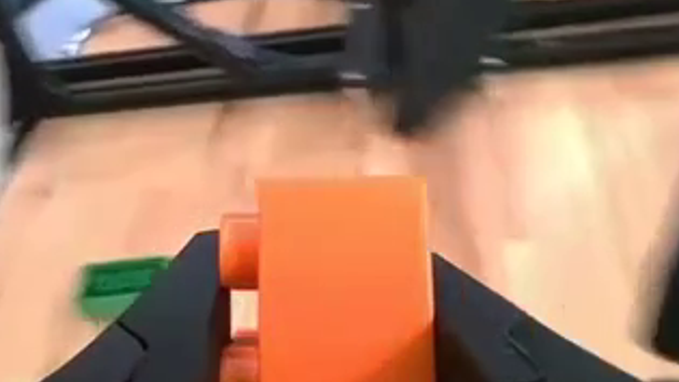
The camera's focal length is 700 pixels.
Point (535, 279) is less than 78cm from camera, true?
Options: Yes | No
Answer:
Yes
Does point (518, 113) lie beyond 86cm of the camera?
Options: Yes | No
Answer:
No
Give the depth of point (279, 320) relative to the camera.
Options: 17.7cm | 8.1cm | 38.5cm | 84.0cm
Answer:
8.1cm
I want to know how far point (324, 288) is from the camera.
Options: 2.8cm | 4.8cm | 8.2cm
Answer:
8.2cm
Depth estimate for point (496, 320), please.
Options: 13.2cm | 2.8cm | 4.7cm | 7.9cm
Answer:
7.9cm
